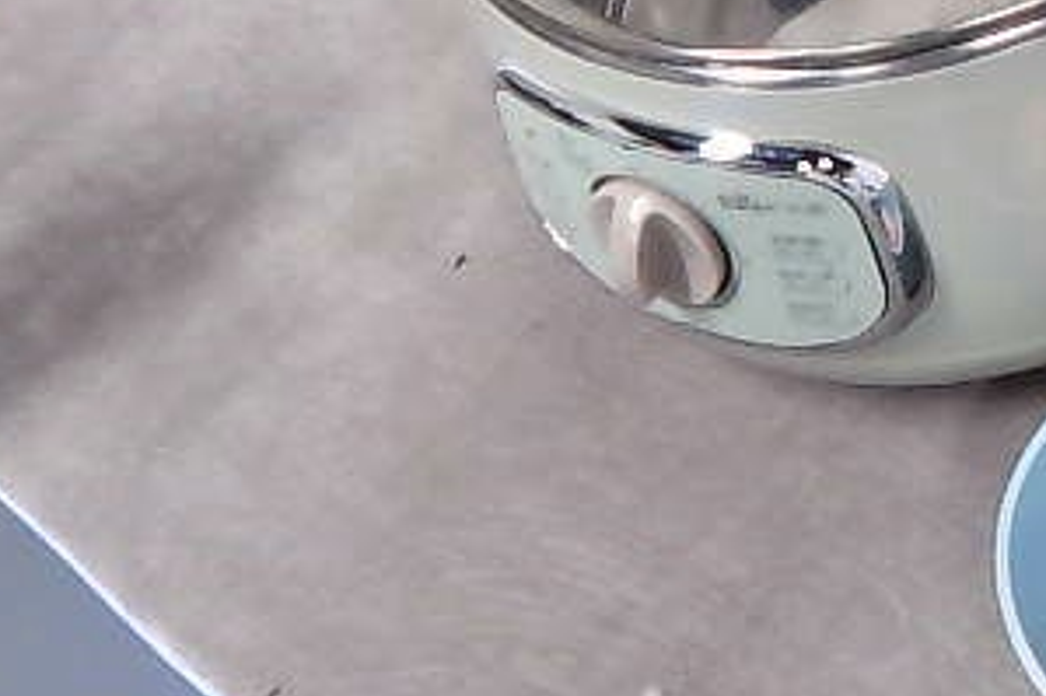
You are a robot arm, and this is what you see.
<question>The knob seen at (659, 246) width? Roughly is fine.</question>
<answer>29 mm</answer>
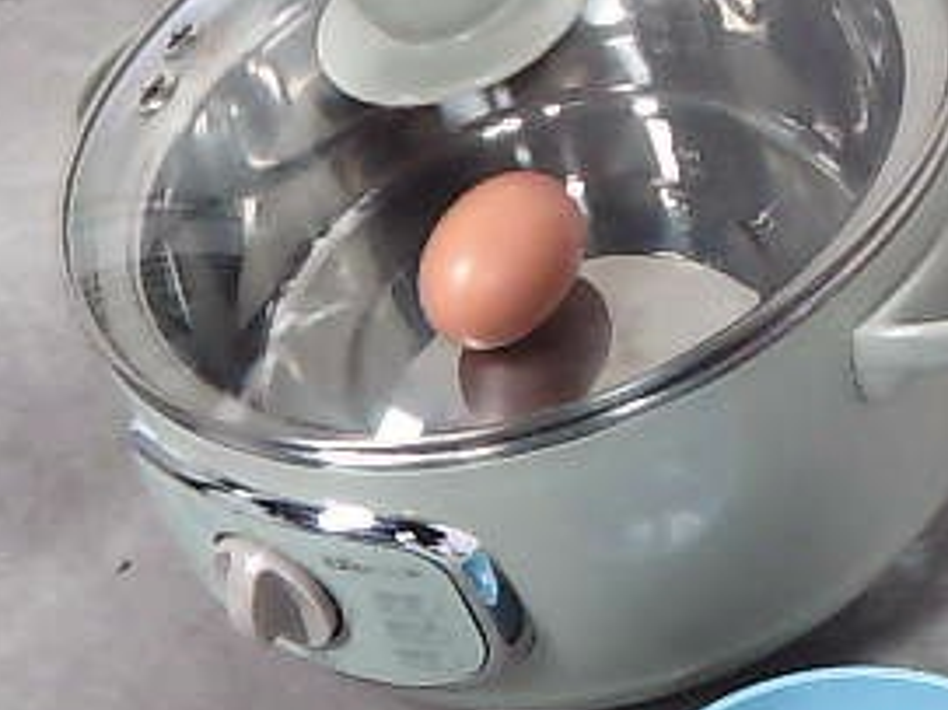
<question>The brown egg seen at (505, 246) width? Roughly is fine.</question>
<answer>53 mm</answer>
